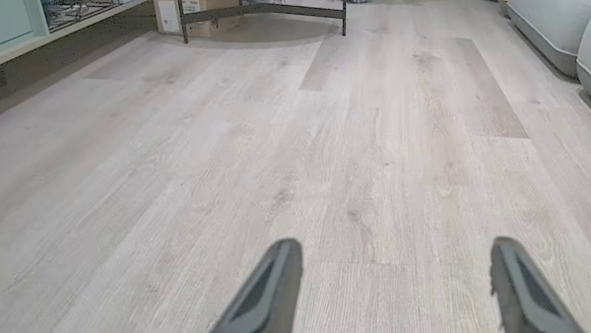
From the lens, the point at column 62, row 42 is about 2.29 m away.
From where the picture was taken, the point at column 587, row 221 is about 0.94 m away.
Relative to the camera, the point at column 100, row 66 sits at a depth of 2.00 m.
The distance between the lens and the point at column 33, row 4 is 1.61 m.
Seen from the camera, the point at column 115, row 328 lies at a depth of 0.80 m.
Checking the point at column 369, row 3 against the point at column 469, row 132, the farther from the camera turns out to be the point at column 369, row 3.
